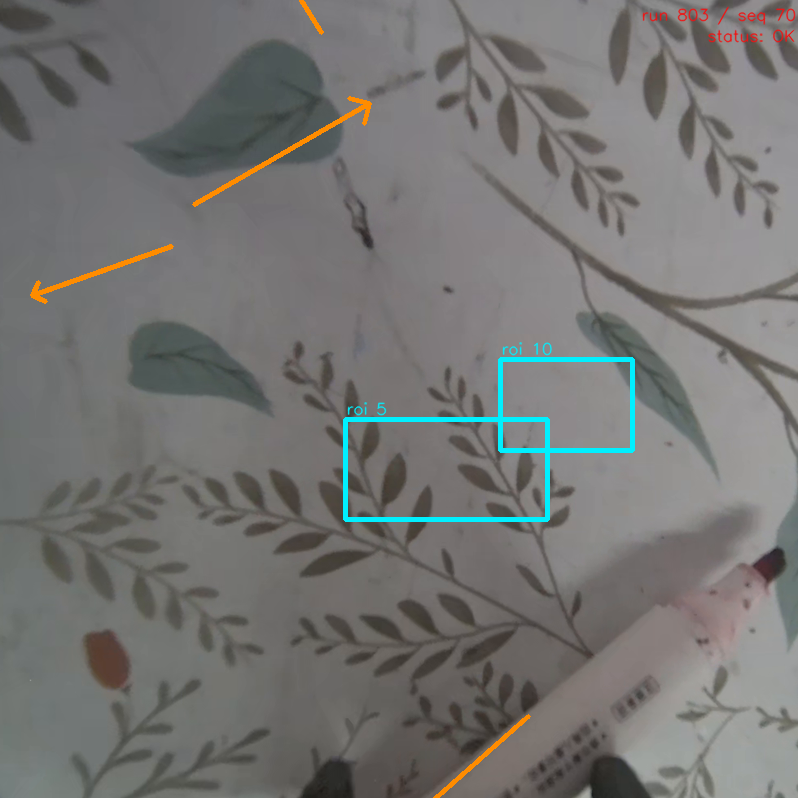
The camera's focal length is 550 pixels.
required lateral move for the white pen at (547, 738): Right
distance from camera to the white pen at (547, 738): 92 millimetres
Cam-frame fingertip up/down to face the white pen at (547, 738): Up
